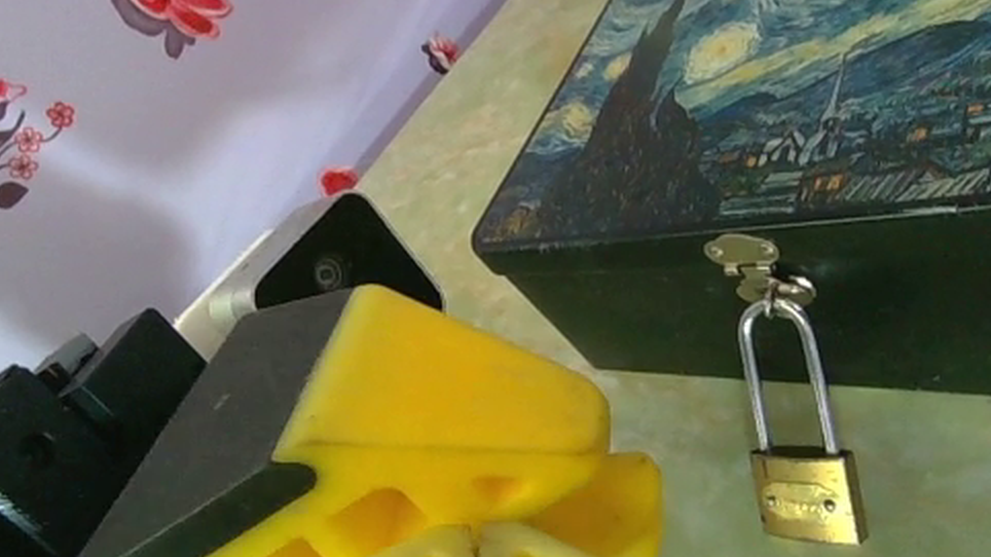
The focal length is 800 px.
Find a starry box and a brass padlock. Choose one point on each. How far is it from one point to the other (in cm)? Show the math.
Starry box: pixel (864, 81), depth ≈ 23.2 cm
Brass padlock: pixel (806, 486), depth ≈ 23.4 cm
Difference across the image ≈ 12.0 cm
Depth difference = 23.4 − 23.2 = 0.2 cm
Distance = √(difference across the image² + depth difference²) = √(12.0² + 0.2²) = 12.0 cm
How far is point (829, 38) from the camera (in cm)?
25.6
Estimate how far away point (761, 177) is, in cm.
23.5
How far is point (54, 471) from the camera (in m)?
0.126
